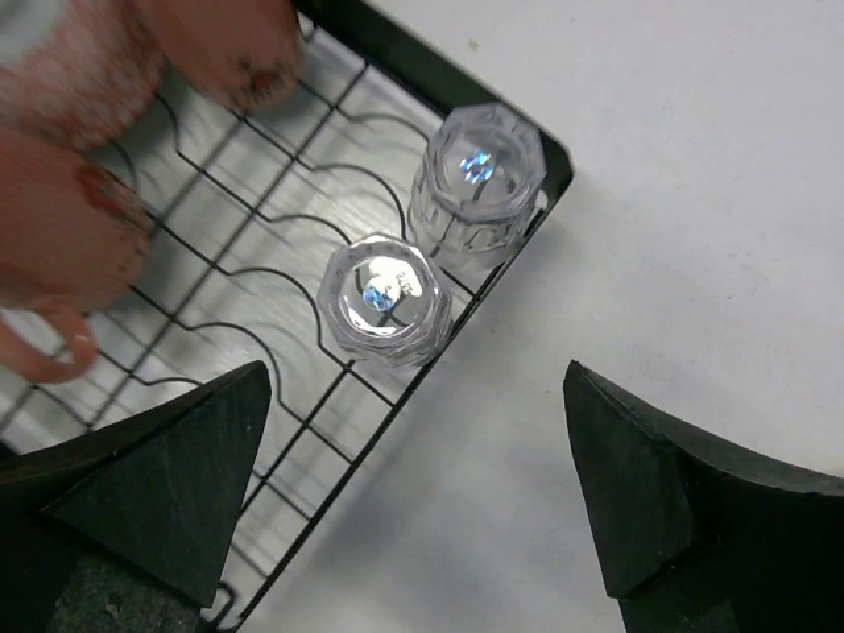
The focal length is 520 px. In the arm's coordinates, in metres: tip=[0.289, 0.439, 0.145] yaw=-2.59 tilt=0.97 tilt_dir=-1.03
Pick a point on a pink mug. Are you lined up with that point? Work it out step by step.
Pink mug: pixel (71, 223)
Going straight down, the gripper lands at: (423, 370)
Error right in the image ≈ -0.149 m
Error up in the image ≈ 0.063 m
Image right, in the arm's axes = (cos(yaw), sin(yaw)) = (cos(-2.59), sin(-2.59)) = (-0.852, -0.524)
Image up, in the arm's axes = (-sin(yaw), cos(yaw)) = (0.524, -0.852)
Move = error right × image right + error up × image up = -0.149 × (-0.852, -0.524) + 0.063 × (0.524, -0.852) = (0.160, 0.024) m
Target = tip + move = (0.289, 0.439) + (0.160, 0.024) = (0.449, 0.463) m
Length of the move = √(0.160² + 0.024²) = 0.162 m
Lined up (within 0.02 m)? 0.162 ≥ 0.02, so no
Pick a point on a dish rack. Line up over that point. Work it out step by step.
Dish rack: pixel (253, 198)
Going straight down, the gripper lands at: (423, 370)
Error right in the image ≈ -0.099 m
Error up in the image ≈ 0.099 m
Image right, in the arm's axes = (cos(yaw), sin(yaw)) = (cos(-2.59), sin(-2.59)) = (-0.852, -0.524)
Image up, in the arm's axes = (-sin(yaw), cos(yaw)) = (0.524, -0.852)
Move = error right × image right + error up × image up = -0.099 × (-0.852, -0.524) + 0.099 × (0.524, -0.852) = (0.136, -0.032) m
Target = tip + move = (0.289, 0.439) + (0.136, -0.032) = (0.425, 0.407) m
Length of the move = √(0.136² + (-0.032)²) = 0.140 m
Lined up before the move (within 0.02 m)? 0.140 ≥ 0.02, so no
